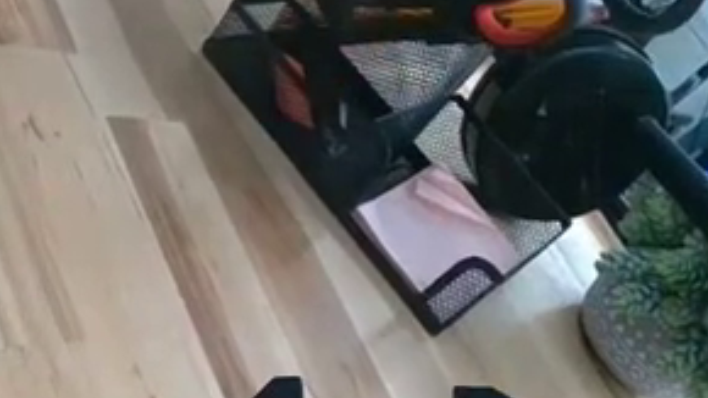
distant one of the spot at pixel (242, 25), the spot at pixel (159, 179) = the spot at pixel (242, 25)
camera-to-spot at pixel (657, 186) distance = 18.3 inches
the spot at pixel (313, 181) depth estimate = 16.4 inches
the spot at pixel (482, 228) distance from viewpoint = 18.1 inches
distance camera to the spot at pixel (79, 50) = 14.8 inches
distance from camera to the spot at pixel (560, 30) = 17.0 inches
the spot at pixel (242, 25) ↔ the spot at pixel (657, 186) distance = 9.9 inches
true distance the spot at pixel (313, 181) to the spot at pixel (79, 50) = 5.2 inches
